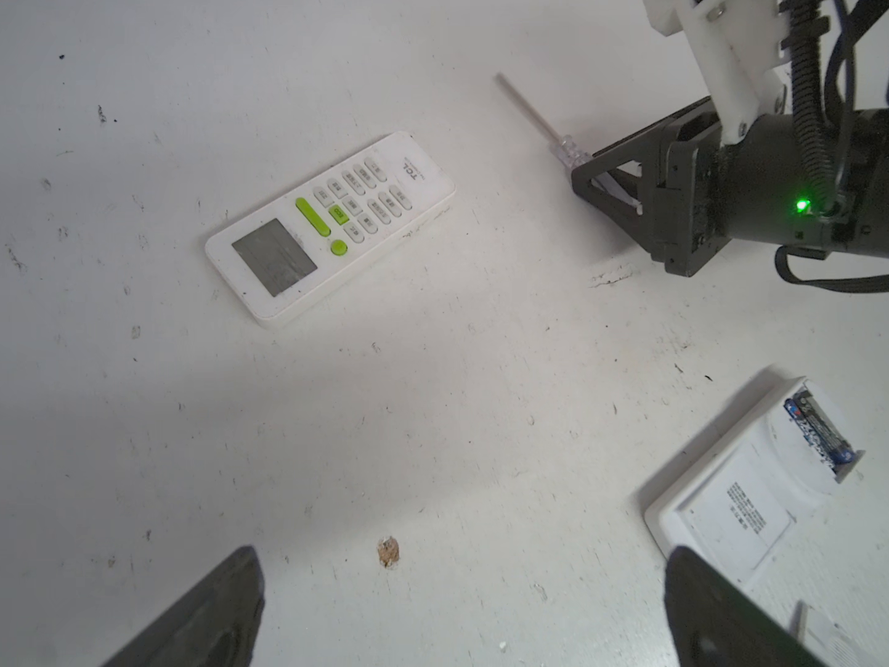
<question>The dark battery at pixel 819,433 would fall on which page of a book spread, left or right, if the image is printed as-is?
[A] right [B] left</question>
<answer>A</answer>
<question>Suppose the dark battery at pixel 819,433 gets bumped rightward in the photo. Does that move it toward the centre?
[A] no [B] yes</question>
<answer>A</answer>
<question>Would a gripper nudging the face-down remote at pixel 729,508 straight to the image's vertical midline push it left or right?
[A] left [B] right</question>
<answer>A</answer>
